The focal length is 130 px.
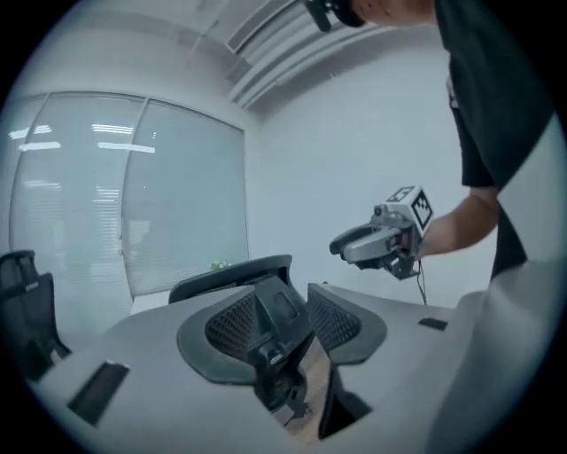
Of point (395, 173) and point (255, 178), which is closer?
point (395, 173)

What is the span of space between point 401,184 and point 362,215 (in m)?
0.348

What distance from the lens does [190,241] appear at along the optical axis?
0.977 m

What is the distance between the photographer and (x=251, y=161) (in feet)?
4.855

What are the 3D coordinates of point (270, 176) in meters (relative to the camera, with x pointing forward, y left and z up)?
(1.475, 0.142, 0.559)

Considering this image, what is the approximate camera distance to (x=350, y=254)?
180 mm

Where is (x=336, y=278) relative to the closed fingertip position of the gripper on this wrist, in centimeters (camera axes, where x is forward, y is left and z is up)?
(89.9, -42.8, -39.2)

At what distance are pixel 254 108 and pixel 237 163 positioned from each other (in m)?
0.994

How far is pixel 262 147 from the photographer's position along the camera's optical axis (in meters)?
1.576

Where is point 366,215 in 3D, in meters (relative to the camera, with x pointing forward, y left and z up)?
(0.877, -0.604, 0.064)

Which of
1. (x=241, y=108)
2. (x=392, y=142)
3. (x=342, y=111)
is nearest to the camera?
(x=392, y=142)

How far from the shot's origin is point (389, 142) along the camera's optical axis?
0.727 metres

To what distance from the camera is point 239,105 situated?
4.328 ft

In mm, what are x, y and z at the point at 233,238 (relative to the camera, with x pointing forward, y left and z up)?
(1287, 497, -144)

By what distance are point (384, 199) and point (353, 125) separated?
0.663 metres

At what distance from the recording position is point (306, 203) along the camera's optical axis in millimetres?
1192

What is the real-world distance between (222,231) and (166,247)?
512 millimetres

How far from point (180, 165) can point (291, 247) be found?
1255 millimetres

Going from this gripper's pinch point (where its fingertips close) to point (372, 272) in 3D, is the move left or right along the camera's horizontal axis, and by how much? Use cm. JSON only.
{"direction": "right", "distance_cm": 64.0}

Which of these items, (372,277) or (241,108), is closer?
(372,277)

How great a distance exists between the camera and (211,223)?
1124 mm

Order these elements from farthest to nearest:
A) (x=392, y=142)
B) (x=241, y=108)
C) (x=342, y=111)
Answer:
(x=241, y=108)
(x=342, y=111)
(x=392, y=142)

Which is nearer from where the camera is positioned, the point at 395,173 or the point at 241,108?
the point at 395,173

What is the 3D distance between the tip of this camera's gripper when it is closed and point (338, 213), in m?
1.010

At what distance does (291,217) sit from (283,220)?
0.361 feet

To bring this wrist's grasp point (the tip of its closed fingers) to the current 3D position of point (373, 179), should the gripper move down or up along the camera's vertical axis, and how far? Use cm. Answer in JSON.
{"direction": "up", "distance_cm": 38.1}

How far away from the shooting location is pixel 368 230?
0.244 m
